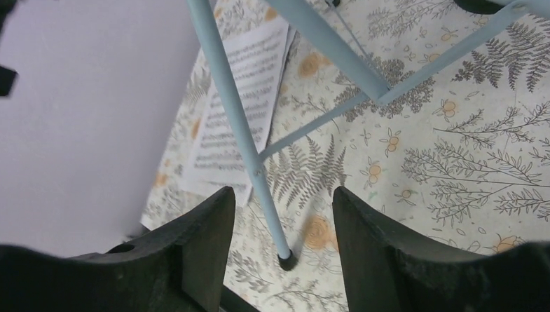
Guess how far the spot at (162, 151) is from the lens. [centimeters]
It's about 74.1cm away.
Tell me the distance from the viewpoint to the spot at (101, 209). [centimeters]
Approximately 66.6cm.
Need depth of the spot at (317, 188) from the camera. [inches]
14.4in.
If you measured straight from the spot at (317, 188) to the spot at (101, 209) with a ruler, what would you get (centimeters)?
Best guess: 52.8cm.
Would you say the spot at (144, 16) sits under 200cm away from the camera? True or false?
true
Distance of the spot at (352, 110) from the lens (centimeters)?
About 36.4cm.
